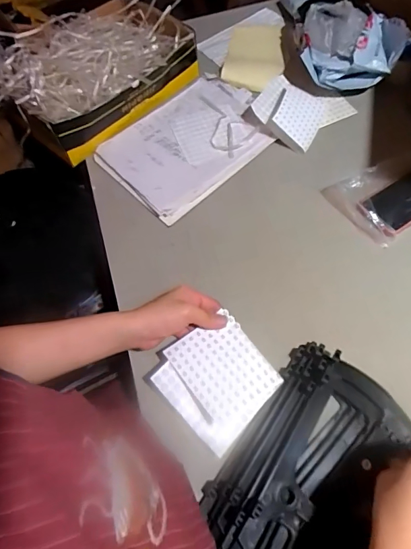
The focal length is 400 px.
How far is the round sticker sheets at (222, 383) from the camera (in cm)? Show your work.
Edges: (163, 348), (243, 431)
Actual span ≈ 14.7 cm
Apparent span = √((243 − 163)² + (431 − 348)²) = 115 px
Depth = focal length × actual span / apparent span = 400 × 14.7 / 115 = 51.1 cm
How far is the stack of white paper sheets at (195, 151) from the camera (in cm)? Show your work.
Edges: (127, 190), (250, 92)
Actual span ≈ 29.6 cm
Apparent span = √((250 − 127)² + (190 − 92)²) = 157 px
Depth = focal length × actual span / apparent span = 400 × 29.6 / 157 = 75.4 cm
